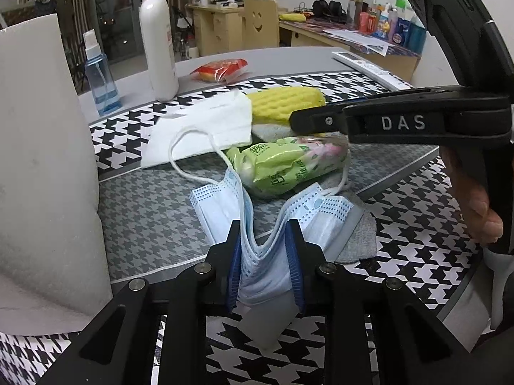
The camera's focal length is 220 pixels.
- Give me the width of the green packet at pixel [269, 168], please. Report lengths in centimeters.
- About 3.3 cm.
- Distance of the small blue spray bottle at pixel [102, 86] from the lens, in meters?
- About 0.230 m.
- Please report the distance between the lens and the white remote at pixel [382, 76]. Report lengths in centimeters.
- About 34.2 cm.
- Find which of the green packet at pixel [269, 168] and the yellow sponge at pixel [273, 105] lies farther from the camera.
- The yellow sponge.
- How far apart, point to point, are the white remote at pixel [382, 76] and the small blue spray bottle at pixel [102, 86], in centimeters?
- About 46.5 cm.
